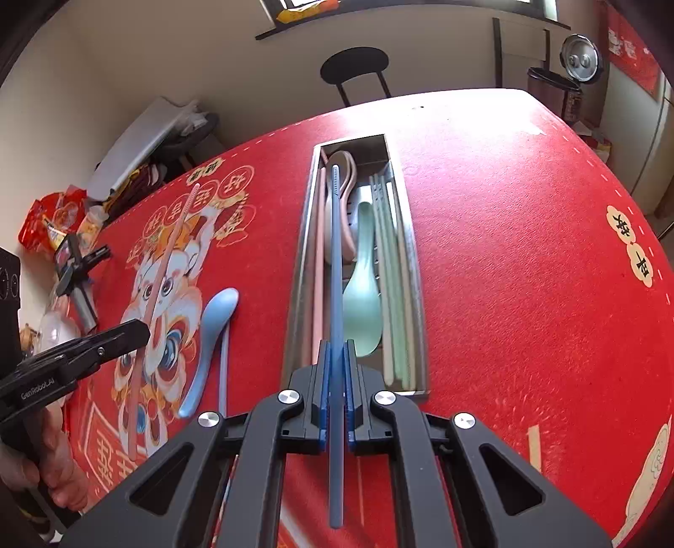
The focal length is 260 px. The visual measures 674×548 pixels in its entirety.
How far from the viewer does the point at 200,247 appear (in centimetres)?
33.6

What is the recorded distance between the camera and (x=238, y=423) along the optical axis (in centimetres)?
7.3

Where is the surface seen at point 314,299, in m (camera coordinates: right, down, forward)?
(-0.017, 0.015, 0.220)

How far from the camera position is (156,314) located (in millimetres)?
305

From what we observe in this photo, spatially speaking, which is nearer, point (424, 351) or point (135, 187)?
point (424, 351)

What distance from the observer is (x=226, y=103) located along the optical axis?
3.051ft

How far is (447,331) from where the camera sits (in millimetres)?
190

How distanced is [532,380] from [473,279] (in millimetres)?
102

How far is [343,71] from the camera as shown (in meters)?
0.669

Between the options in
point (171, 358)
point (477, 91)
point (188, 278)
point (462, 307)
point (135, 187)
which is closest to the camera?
point (462, 307)

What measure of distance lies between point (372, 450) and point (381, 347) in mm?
133

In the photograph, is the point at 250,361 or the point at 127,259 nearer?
the point at 250,361

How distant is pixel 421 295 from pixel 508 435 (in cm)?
13.0

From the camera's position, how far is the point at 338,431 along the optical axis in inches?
4.37

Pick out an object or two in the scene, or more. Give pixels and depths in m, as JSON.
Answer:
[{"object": "blue chopstick", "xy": [335, 274], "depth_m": 0.146}, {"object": "metal tray", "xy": [421, 337], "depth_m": 0.155}]

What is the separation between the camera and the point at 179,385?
23.8 cm

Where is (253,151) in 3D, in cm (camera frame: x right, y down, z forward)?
(-15.4, -24.4, 43.1)

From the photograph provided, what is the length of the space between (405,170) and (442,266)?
0.467ft
